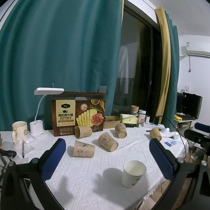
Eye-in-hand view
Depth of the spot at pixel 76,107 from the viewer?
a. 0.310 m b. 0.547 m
b.

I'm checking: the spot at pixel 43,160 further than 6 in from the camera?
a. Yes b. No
b.

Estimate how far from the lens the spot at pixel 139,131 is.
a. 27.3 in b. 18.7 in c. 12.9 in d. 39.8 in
a.

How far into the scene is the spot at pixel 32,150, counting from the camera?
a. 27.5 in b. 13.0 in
b.

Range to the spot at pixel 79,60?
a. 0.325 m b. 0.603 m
b.

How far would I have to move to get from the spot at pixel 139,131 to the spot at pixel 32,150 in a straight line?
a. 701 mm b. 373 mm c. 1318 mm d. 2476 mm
a.

